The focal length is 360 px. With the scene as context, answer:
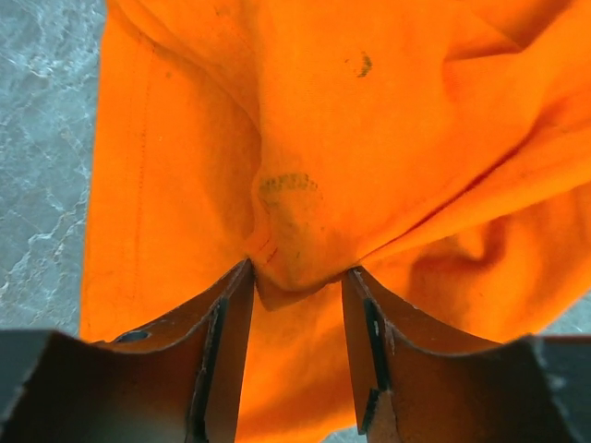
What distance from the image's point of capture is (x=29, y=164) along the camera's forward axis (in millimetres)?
164

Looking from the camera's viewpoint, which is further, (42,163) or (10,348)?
(42,163)

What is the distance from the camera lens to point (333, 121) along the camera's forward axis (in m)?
0.12

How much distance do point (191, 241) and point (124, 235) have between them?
32 millimetres

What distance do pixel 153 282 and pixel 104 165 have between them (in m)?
0.06

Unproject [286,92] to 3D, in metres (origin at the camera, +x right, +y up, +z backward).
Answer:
(-0.005, 0.042, -0.117)

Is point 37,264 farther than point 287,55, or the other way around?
point 37,264

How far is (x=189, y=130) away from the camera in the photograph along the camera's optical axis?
15.4 centimetres

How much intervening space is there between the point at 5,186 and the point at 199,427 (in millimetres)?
161

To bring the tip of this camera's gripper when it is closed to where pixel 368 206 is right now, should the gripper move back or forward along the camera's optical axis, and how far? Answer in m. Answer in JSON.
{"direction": "back", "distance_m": 0.018}

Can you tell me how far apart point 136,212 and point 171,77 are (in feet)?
0.20

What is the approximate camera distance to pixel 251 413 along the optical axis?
17.5 cm

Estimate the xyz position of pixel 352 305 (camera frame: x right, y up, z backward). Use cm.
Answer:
(1.7, -2.7, -11.7)

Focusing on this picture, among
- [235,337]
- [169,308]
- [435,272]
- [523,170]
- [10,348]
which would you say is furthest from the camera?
[169,308]

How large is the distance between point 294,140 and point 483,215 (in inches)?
2.91

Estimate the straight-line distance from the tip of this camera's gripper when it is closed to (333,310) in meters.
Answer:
0.03

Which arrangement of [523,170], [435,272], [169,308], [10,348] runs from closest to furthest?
[10,348], [523,170], [435,272], [169,308]

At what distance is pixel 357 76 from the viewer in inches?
4.83

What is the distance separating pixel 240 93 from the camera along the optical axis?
14.2 centimetres

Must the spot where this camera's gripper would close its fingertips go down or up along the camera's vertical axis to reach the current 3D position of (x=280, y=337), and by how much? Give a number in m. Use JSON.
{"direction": "down", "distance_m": 0.034}

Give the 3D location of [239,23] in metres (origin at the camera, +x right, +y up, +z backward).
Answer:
(-0.021, 0.070, -0.126)

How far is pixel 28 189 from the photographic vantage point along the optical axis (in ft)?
0.55

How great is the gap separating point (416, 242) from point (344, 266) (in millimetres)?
29

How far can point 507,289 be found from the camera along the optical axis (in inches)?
5.43

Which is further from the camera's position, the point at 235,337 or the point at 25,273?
the point at 25,273

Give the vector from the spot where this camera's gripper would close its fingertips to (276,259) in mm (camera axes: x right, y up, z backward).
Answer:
(-7, 5, 13)

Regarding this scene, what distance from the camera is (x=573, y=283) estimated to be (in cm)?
13.4
